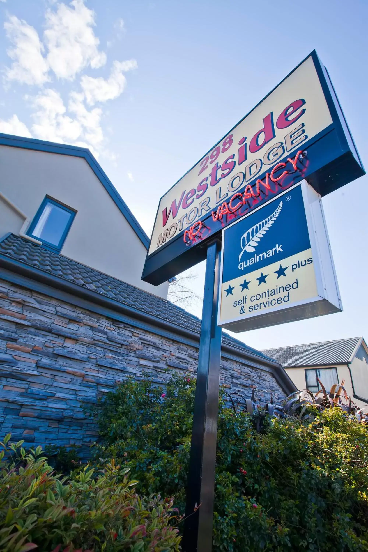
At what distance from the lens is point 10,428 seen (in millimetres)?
4055

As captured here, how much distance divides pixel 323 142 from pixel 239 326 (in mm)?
2024

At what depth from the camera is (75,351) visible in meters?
4.95

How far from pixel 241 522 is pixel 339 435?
156 cm

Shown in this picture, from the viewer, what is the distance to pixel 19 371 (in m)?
4.32

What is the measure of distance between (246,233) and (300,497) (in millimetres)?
2946

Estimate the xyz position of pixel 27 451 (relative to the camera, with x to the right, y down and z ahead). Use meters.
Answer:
(-2.57, 2.88, 4.18)

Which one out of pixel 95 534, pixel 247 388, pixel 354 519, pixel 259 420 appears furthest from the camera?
pixel 247 388

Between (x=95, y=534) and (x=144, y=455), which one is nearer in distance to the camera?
(x=95, y=534)

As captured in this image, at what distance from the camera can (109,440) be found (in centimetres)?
393

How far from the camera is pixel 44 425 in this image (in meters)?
4.33

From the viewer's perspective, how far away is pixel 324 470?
9.37ft

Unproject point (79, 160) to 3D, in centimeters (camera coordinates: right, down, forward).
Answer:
(-380, -422, 930)

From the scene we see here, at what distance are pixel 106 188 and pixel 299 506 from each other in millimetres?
9909

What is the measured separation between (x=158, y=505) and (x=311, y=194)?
9.40 feet

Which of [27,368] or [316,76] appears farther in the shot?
[27,368]

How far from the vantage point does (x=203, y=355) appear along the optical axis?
2676mm

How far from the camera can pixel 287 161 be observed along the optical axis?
276 centimetres

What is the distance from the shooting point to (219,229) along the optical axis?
3289 mm

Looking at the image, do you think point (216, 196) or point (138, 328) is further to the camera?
point (138, 328)

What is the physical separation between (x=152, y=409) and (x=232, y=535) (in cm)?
220

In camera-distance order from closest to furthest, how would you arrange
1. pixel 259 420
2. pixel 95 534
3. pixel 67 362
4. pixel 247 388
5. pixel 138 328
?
pixel 95 534, pixel 259 420, pixel 67 362, pixel 138 328, pixel 247 388

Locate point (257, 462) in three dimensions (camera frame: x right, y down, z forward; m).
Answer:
(0.88, 2.23, 3.05)
